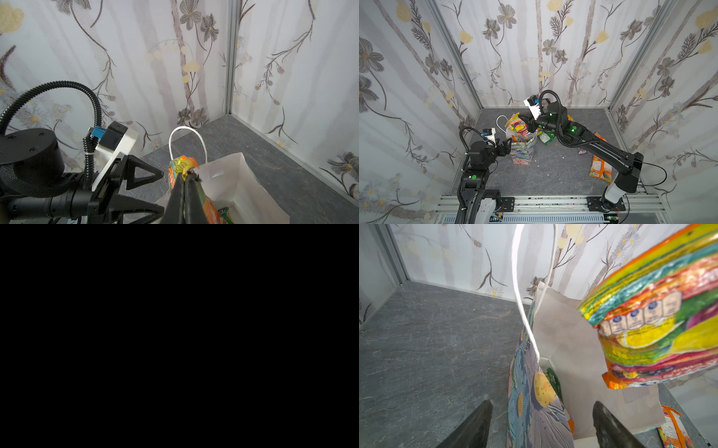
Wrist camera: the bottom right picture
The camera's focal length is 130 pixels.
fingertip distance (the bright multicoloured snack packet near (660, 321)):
9.1 cm
